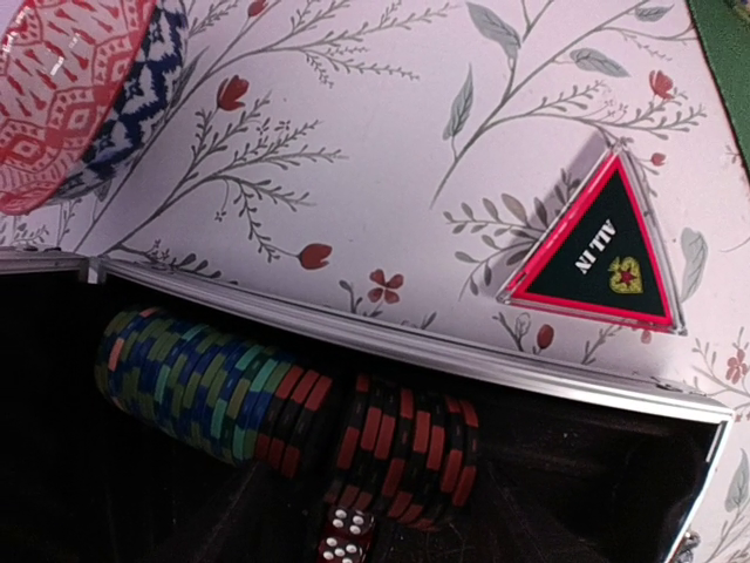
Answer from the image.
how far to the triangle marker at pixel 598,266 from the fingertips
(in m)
About 0.09 metres.
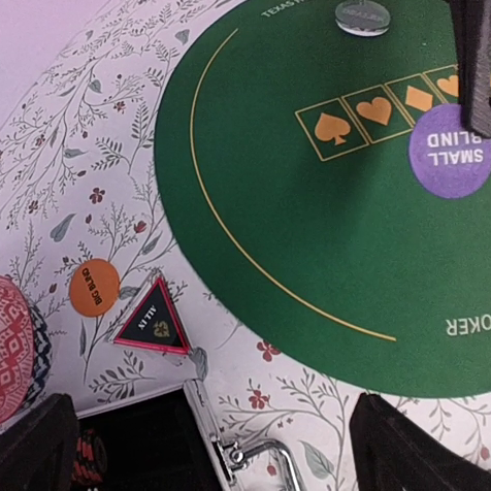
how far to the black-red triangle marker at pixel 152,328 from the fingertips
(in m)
About 0.16 metres.
